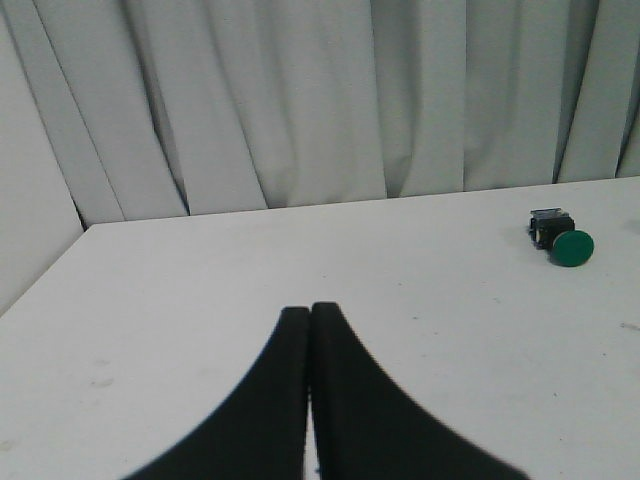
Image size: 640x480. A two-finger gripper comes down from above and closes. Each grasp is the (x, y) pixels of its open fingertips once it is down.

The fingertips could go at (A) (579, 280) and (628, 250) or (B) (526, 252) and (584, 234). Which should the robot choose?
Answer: B

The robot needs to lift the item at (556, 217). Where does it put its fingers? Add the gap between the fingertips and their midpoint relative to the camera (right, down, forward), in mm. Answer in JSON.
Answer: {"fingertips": [[524, 255], [615, 261]], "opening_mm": 86, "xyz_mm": [262, 43, 521]}

